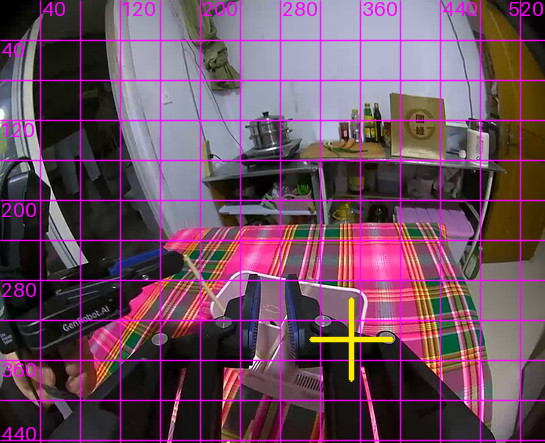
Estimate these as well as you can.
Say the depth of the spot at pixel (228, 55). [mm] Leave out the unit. 1153
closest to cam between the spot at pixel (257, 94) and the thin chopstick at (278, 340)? thin chopstick at (278, 340)
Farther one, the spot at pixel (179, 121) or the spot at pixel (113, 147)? spot at pixel (113, 147)
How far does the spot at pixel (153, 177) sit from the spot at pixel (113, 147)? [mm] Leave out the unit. 2023
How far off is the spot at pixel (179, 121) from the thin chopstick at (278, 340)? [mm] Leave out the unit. 1247
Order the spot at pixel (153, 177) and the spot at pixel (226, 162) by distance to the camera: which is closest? spot at pixel (153, 177)
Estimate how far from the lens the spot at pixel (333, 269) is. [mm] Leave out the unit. 385
